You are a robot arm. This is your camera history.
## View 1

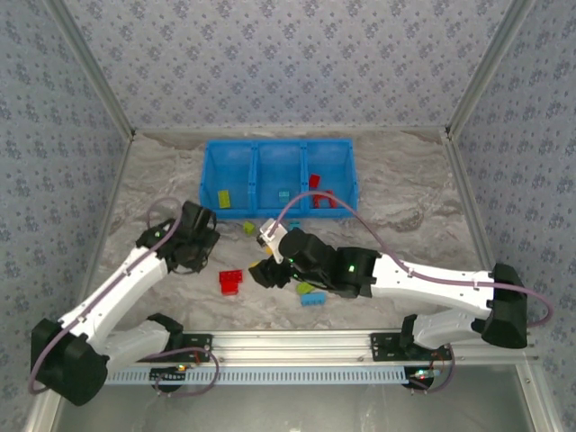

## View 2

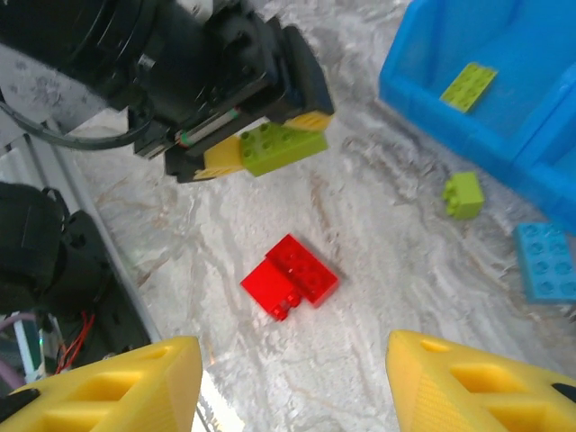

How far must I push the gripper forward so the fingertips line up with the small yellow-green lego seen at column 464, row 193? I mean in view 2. Around 0.209 metres.
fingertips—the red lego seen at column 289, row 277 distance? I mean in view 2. Around 0.211 metres.
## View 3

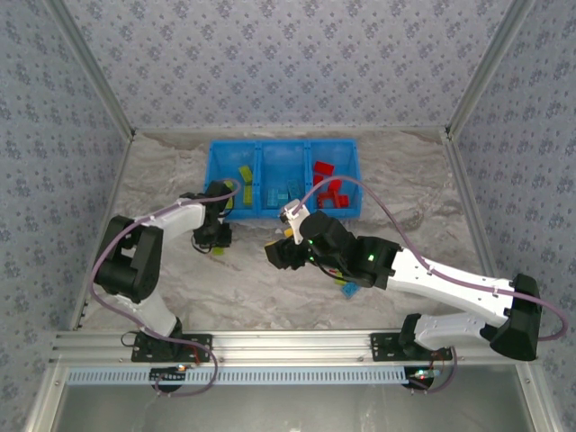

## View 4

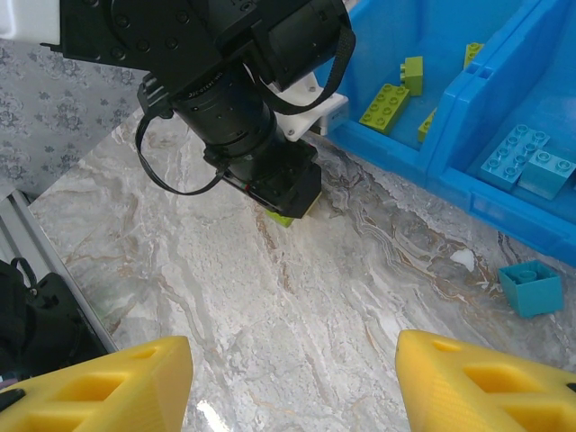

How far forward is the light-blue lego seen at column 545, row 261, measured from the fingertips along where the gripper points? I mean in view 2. Around 0.160 metres.
